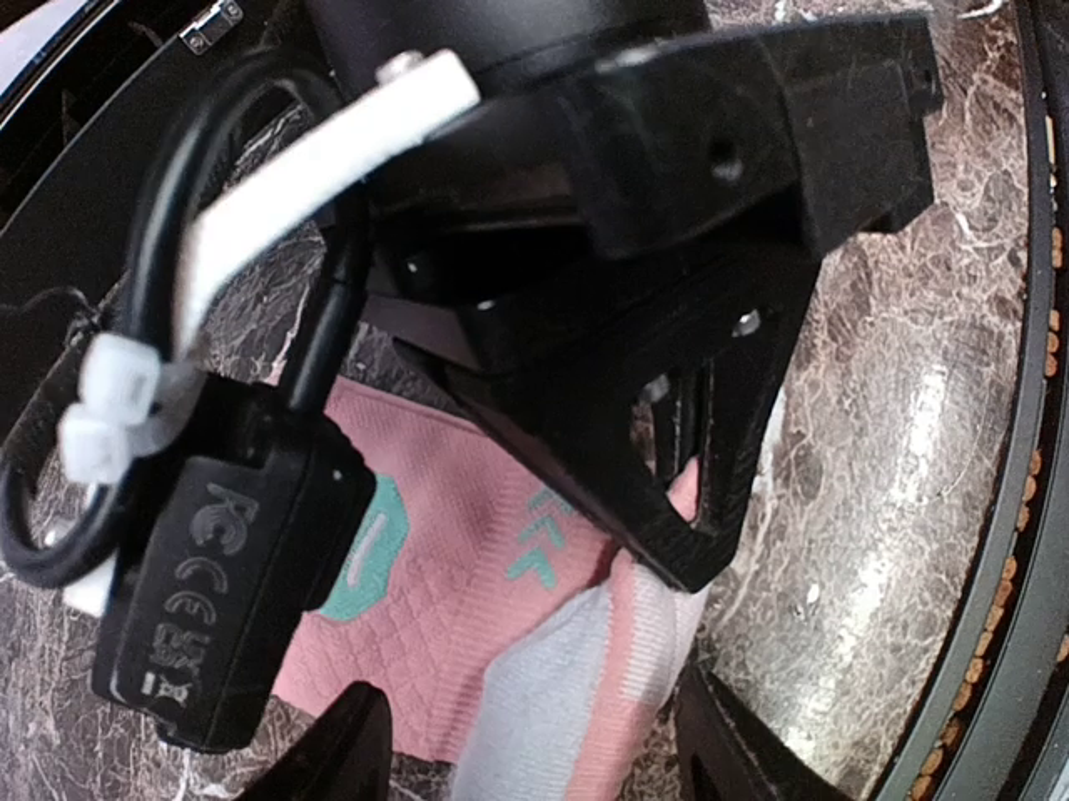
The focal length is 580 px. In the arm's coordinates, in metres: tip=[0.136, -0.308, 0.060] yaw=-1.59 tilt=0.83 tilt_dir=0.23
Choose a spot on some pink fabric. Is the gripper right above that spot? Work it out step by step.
Pink fabric: pixel (488, 524)
Spot straight below the gripper: (548, 693)
Error right in the picture ~ -0.021 m
Error up in the picture ~ 0.040 m
Picture right, in the arm's axes = (cos(yaw), sin(yaw)) = (cos(-1.59), sin(-1.59)) = (-0.019, -1.000)
Picture up, in the arm's axes = (-sin(yaw), cos(yaw)) = (1.000, -0.019)
Move = error right * picture right + error up * picture up = -0.021 * (-0.019, -1.000) + 0.040 * (1.000, -0.019) = (0.040, 0.020) m
Target = tip + move = (0.136, -0.308) + (0.040, 0.020) = (0.176, -0.288) m
Distance to move = sqrt(0.040**2 + 0.020**2) = 0.045 m
Lined up (within 0.02 m)? 0.045 >= 0.02, so no
